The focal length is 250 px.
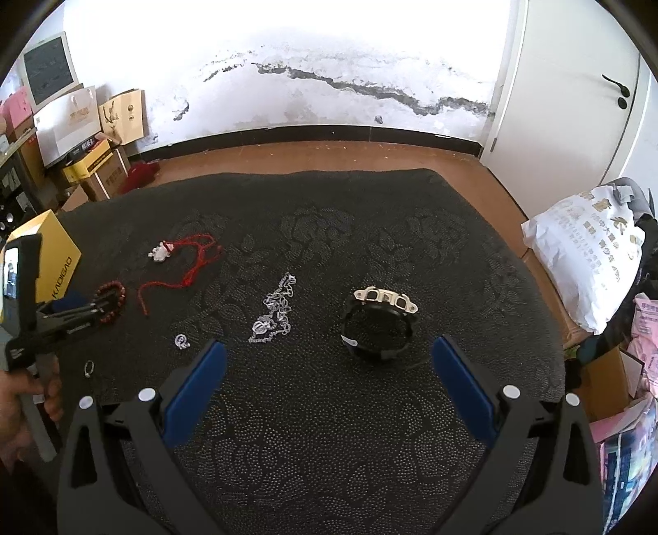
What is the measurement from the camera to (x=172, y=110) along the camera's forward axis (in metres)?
1.090

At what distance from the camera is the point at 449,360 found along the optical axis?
8.9 centimetres

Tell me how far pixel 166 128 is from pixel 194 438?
1.737 meters

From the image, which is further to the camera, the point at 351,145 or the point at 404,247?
the point at 351,145

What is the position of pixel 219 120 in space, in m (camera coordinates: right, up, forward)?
(-0.669, 0.900, 1.223)

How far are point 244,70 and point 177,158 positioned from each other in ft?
2.428

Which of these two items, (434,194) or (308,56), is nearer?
(434,194)

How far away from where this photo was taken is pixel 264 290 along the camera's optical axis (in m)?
0.249

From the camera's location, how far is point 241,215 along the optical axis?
31.8 centimetres

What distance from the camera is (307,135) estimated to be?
136.9cm

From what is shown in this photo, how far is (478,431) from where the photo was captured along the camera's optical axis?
0.198ft

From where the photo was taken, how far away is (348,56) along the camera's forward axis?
0.997 m

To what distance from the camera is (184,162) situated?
129.7cm

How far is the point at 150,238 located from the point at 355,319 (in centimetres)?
30.3

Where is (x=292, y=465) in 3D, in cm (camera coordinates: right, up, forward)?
(-3.0, -15.3, 15.1)

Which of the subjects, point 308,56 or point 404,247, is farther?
point 308,56

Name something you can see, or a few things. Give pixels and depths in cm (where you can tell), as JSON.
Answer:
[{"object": "white bag", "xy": [584, 255]}, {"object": "watch", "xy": [376, 325], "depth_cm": 20.7}, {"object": "chain", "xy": [274, 311]}, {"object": "bracelet", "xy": [112, 301]}]

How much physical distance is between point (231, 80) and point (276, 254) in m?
1.380
